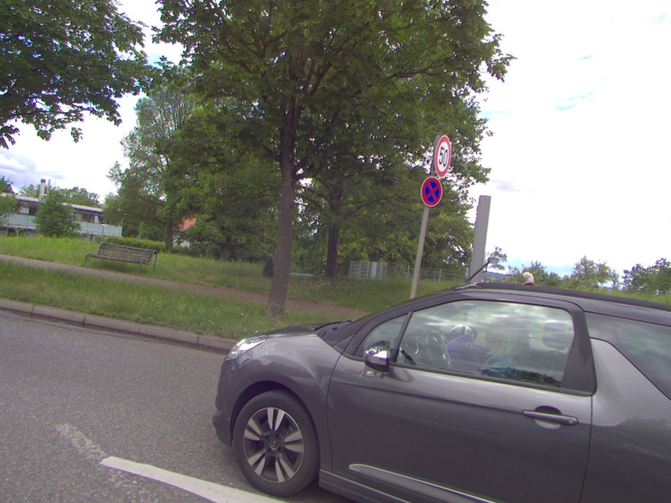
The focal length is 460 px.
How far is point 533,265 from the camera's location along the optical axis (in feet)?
166

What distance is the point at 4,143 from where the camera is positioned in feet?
35.0

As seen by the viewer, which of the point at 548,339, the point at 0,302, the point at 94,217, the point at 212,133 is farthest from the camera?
the point at 94,217

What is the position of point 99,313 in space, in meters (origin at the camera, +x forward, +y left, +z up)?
(7.37, 3.78, -0.97)

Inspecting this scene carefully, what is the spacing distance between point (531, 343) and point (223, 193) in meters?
15.1

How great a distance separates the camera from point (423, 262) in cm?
4853

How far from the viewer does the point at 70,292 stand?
349 inches

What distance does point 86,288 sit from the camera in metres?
9.34

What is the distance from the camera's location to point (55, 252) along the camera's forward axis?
16.9 meters

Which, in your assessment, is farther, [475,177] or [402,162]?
[475,177]

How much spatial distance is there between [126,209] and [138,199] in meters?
1.37

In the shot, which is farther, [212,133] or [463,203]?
[463,203]

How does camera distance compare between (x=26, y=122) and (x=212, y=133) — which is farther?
(x=26, y=122)

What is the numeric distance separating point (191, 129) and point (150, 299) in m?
3.35

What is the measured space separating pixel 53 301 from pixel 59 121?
754 cm

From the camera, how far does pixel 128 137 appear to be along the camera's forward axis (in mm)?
44454

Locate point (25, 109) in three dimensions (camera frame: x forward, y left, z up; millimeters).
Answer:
(9362, 6222, 2747)

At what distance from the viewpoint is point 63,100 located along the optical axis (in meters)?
9.45

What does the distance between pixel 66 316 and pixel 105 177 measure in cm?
4025

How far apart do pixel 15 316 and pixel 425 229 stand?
10701mm

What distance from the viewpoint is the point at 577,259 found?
53.9 meters

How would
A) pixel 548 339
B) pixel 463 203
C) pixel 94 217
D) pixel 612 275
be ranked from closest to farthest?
pixel 548 339 → pixel 463 203 → pixel 612 275 → pixel 94 217

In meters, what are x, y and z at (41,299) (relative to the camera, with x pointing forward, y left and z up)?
(7.80, 4.96, -0.77)
